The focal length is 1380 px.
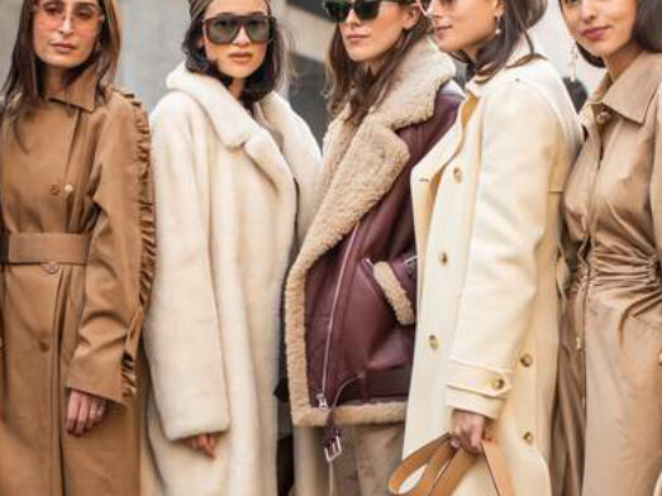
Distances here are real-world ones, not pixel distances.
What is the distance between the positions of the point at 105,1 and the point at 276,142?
738 millimetres

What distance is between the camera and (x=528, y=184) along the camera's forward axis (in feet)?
12.0

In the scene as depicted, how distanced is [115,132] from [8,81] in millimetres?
433

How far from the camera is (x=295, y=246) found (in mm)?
4490

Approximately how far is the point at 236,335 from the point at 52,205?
27.7 inches

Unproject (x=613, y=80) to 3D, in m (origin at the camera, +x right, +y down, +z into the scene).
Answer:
(0.75, -0.45, 3.73)

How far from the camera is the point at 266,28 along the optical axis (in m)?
4.40

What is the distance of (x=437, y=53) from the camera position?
430 cm

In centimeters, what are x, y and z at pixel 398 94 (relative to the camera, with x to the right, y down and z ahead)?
(20, -46, 419)

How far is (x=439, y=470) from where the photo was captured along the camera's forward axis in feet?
12.2

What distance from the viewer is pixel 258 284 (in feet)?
14.4

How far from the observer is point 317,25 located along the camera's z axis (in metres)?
18.8

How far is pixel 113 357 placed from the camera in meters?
4.06

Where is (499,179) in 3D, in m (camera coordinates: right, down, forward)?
(0.44, -0.18, 3.67)

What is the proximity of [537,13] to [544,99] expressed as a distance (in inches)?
13.8

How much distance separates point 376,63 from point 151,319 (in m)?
1.07

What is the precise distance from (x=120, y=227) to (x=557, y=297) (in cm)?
131

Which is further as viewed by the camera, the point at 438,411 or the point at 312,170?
the point at 312,170

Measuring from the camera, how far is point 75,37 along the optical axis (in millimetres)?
4195
